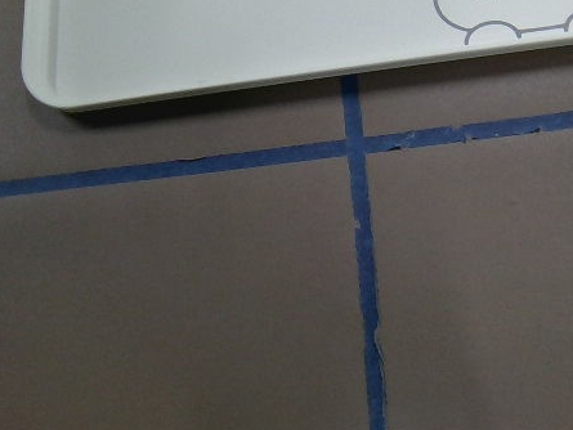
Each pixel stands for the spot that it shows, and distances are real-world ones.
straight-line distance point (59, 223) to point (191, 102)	10.3 cm
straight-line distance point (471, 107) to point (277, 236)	12.8 cm
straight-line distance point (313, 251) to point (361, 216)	3.2 cm
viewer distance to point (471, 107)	32.3 cm
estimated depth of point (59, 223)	35.7 cm
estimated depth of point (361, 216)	32.0 cm
